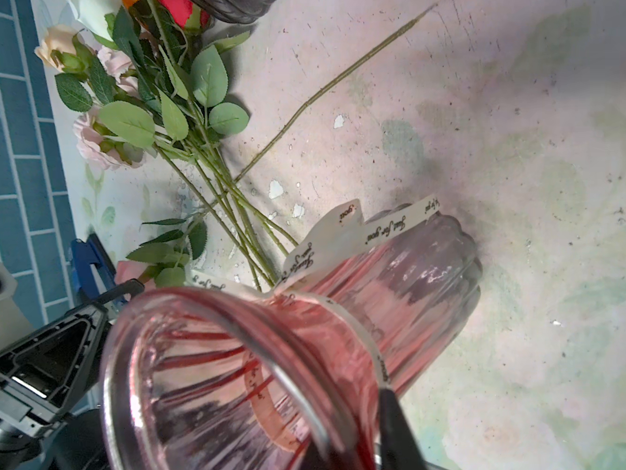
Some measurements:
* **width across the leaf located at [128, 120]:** 3.7 centimetres
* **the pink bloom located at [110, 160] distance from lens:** 39.7 centimetres
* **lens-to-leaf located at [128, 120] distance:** 33.7 centimetres
